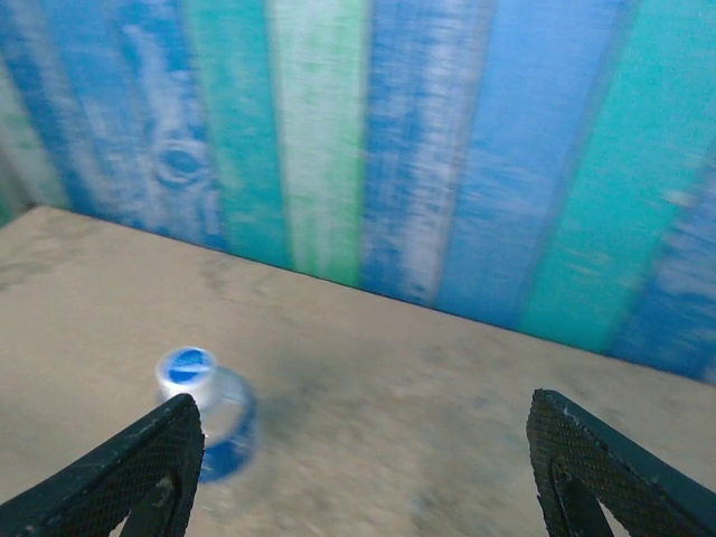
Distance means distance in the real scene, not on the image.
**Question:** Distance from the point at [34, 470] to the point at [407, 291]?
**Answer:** 39.5 centimeters.

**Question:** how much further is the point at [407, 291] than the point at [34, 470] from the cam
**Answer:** 16.1 centimeters.

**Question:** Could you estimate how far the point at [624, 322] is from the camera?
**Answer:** 44.4 centimeters.

